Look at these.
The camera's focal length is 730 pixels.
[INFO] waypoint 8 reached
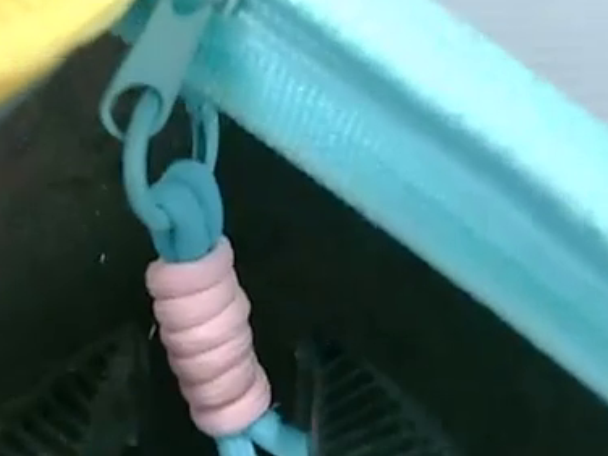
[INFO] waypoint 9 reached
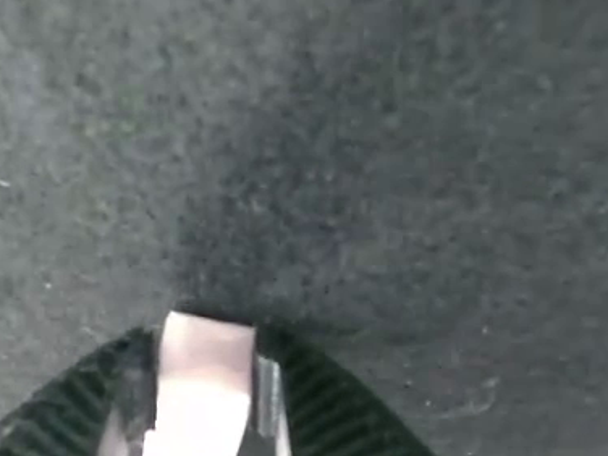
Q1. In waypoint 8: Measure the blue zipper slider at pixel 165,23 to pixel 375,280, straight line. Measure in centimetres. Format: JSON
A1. {"value_cm": 7.9}

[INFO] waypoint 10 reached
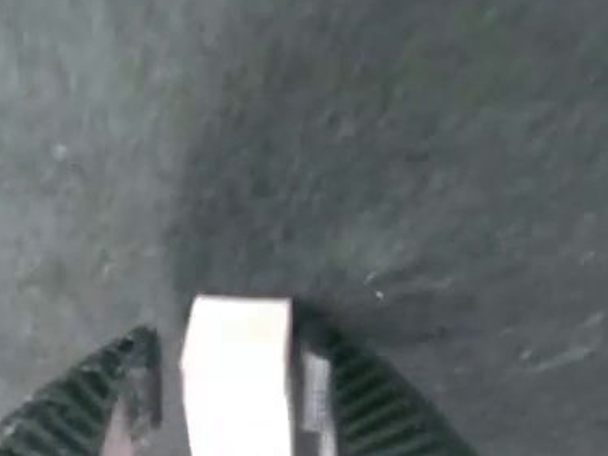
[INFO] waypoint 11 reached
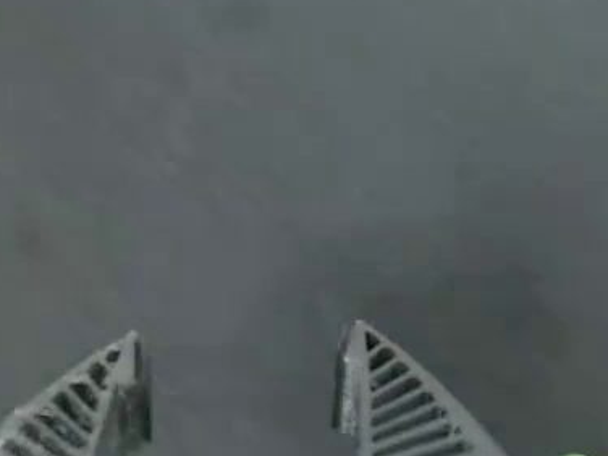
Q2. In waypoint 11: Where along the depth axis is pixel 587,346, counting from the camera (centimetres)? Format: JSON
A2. {"value_cm": 25.9}

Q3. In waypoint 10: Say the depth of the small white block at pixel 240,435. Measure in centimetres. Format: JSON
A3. {"value_cm": 12.0}

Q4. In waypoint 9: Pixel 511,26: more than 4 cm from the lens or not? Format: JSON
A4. {"value": true}

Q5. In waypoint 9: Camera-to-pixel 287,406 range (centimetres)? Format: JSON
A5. {"value_cm": 10.7}

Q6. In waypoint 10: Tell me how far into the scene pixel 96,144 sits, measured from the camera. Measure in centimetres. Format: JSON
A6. {"value_cm": 10.4}

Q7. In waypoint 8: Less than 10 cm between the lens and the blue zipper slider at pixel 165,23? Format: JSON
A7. {"value": true}

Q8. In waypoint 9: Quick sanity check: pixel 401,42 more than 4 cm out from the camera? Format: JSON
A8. {"value": true}

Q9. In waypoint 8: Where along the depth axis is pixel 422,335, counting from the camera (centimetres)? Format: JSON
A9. {"value_cm": 14.6}

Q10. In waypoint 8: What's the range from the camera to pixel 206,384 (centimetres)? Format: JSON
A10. {"value_cm": 10.4}

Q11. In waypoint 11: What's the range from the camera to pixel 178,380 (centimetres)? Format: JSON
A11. {"value_cm": 23.4}

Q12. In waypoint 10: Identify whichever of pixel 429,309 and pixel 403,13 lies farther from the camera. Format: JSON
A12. {"value": "pixel 429,309"}

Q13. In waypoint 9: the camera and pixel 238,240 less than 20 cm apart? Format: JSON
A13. {"value": true}

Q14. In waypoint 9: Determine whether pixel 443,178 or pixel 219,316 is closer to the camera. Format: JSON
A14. {"value": "pixel 443,178"}

